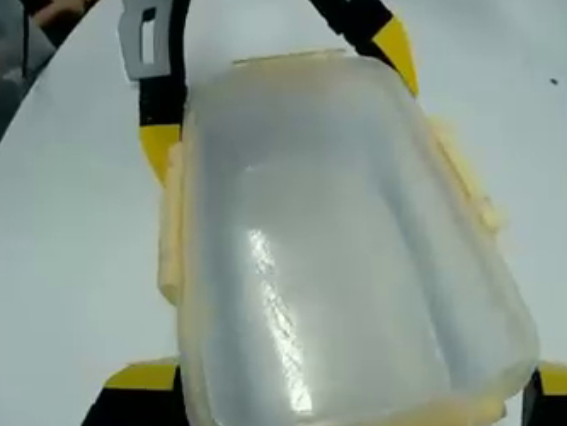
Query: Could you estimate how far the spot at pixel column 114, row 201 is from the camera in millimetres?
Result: It's roughly 221 mm from the lens.
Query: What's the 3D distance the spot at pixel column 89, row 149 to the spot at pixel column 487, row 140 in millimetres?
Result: Roughly 306 mm.
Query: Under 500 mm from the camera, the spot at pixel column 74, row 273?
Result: Yep
